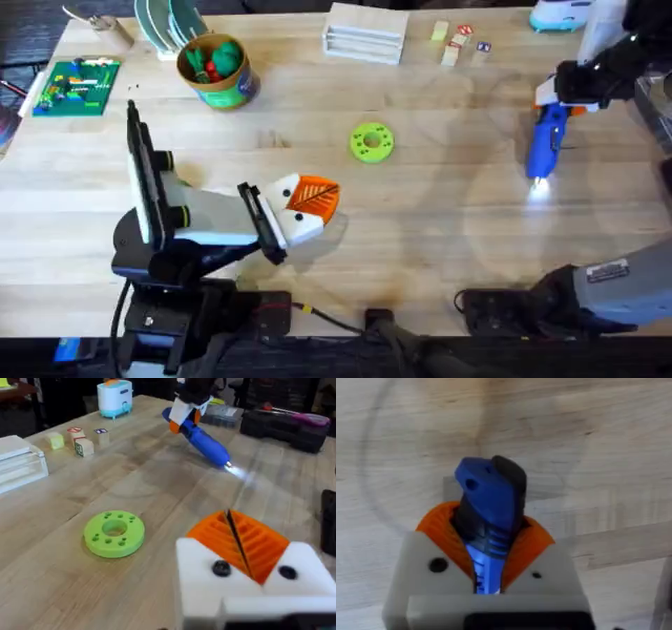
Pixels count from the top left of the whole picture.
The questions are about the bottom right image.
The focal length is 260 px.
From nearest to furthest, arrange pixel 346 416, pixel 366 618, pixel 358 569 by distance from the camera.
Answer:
pixel 346 416
pixel 358 569
pixel 366 618

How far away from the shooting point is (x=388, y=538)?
238mm

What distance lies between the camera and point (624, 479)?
257mm

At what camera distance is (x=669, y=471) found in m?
0.262

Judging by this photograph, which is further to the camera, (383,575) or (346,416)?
(383,575)

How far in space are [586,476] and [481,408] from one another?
0.117 m

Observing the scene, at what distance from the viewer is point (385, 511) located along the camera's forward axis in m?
0.228

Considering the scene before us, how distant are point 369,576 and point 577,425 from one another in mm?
246

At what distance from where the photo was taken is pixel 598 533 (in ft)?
0.900

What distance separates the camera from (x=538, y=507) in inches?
9.94

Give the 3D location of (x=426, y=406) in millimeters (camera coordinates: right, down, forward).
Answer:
(-63, -79, 202)

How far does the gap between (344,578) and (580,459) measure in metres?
0.256

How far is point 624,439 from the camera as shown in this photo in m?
0.242

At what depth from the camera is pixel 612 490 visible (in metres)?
0.259

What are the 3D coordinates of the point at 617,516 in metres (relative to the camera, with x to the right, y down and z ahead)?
(0.115, 0.012, 0.271)

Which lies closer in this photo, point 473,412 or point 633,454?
point 473,412

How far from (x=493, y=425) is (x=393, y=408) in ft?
0.270
